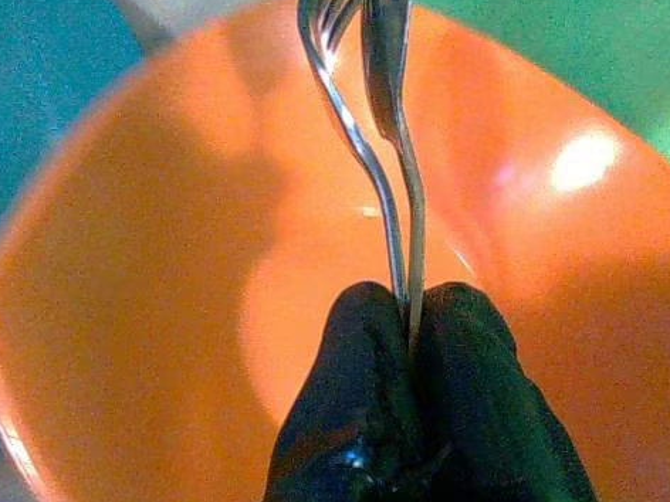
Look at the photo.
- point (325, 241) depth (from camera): 193 mm
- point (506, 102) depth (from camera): 186 mm
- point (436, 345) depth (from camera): 76 mm
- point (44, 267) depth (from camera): 139 mm
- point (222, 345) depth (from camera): 177 mm
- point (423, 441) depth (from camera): 66 mm
